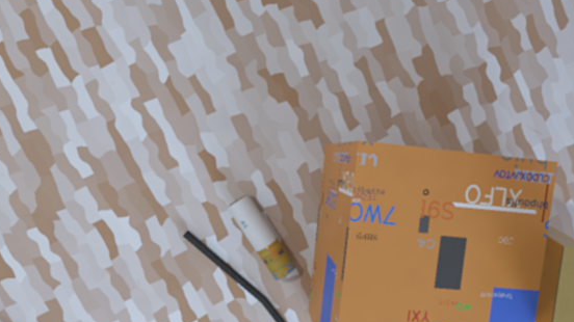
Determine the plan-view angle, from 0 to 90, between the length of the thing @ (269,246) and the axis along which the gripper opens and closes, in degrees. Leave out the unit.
57

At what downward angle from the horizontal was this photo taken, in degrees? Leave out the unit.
86

